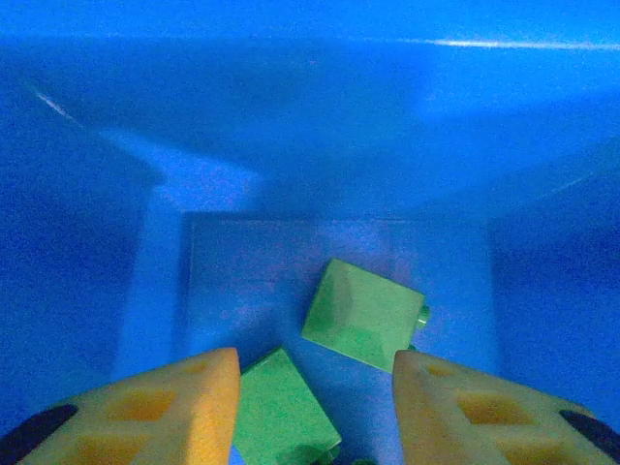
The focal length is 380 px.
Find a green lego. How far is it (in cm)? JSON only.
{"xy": [364, 317], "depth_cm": 14.1}
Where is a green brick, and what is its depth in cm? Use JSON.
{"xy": [283, 426], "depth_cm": 13.1}
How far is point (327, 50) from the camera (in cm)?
6.2
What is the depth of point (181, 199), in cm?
13.1
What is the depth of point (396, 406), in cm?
8.9
